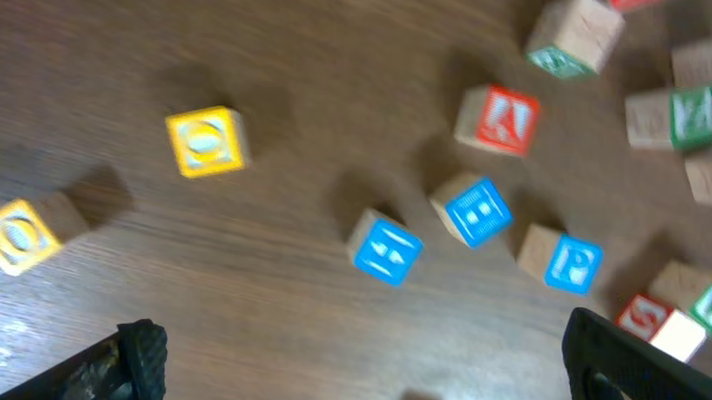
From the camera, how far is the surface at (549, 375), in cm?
27.5 centimetres

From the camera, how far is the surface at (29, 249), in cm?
19.0 centimetres

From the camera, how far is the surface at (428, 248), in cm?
24.7 centimetres

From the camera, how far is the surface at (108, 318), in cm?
23.0 centimetres

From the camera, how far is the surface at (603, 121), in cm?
24.7 centimetres

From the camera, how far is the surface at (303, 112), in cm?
22.4 centimetres

